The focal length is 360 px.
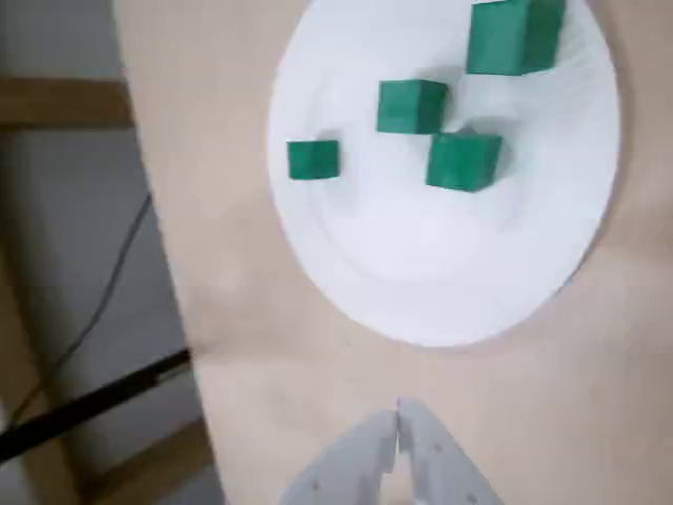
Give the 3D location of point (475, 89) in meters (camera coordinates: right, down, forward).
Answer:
(0.067, -0.075, 0.147)

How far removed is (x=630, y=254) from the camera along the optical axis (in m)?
0.13

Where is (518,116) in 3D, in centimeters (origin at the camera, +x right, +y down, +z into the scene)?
(8.1, -6.1, 14.0)

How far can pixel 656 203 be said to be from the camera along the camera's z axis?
0.411 ft

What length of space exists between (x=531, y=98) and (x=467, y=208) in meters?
0.04

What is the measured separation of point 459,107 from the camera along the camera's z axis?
0.499ft

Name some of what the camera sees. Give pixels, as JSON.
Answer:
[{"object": "dark cable", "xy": [95, 400]}, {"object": "white plate", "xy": [421, 274]}]

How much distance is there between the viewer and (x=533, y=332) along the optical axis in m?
0.16

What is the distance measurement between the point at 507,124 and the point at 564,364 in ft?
0.34

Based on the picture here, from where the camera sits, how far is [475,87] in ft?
0.48

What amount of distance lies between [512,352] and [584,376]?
0.03 meters

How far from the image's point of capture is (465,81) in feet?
0.48

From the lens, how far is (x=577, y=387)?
0.16 meters

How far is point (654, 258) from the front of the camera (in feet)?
0.42

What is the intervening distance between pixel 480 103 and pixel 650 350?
0.12m
